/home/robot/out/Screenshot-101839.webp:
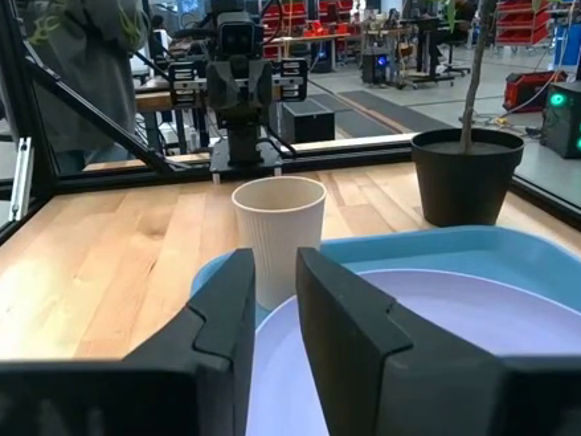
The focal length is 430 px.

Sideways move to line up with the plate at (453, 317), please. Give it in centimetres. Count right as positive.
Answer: 17.1
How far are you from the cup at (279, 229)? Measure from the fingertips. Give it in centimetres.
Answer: 23.0
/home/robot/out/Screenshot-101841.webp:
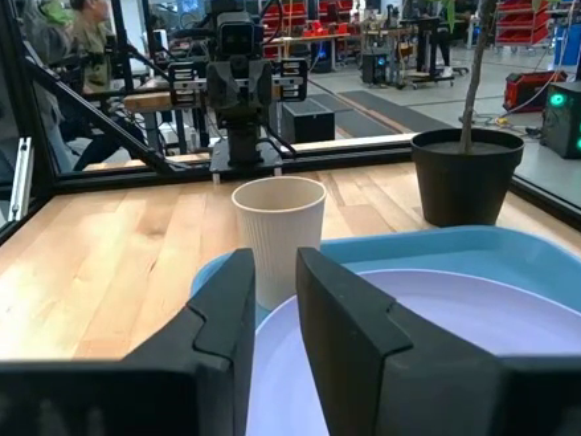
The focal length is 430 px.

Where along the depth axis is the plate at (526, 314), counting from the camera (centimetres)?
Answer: 33.9
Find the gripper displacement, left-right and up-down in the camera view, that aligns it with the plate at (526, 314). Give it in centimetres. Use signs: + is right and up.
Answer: (21.9, -15.2)
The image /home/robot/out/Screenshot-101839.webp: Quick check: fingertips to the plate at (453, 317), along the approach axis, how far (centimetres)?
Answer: 20.6
